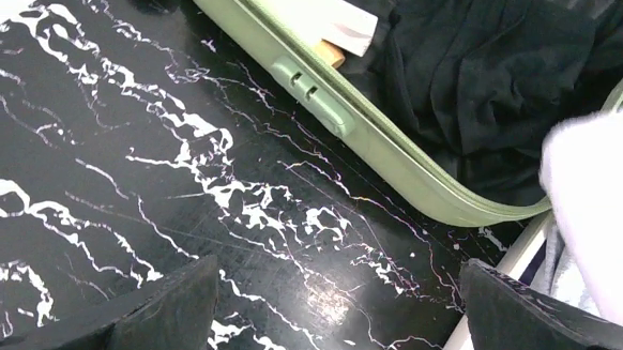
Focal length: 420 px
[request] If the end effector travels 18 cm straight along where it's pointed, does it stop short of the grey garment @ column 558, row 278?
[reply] no
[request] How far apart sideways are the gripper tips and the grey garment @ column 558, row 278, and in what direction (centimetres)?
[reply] 17.6 cm right or so.
